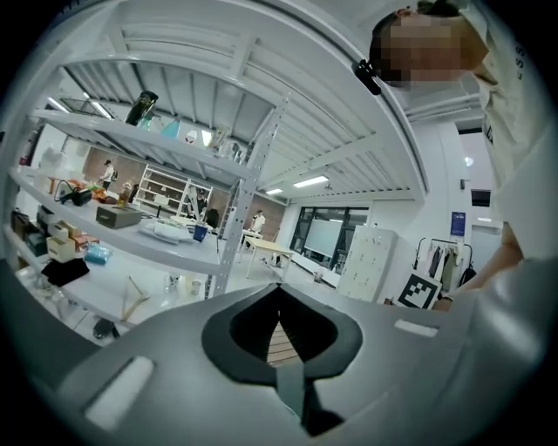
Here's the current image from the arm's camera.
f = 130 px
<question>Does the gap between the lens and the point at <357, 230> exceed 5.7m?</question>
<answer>no</answer>
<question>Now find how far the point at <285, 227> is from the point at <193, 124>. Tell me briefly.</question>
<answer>Around 4.97m.</answer>
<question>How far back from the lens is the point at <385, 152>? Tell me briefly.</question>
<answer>Somewhere near 1.70m.</answer>
